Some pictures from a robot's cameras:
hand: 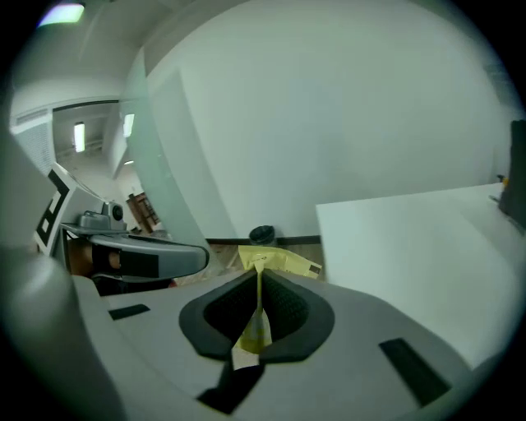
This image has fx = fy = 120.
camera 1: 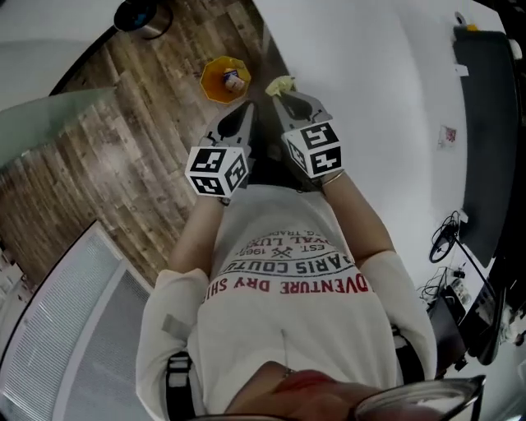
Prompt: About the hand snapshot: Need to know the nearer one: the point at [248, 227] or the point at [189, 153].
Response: the point at [189, 153]

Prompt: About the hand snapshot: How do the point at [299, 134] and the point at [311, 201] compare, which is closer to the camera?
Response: the point at [299, 134]

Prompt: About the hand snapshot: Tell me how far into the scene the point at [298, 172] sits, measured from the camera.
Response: roughly 0.946 metres

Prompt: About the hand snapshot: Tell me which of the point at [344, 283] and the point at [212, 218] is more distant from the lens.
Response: the point at [212, 218]

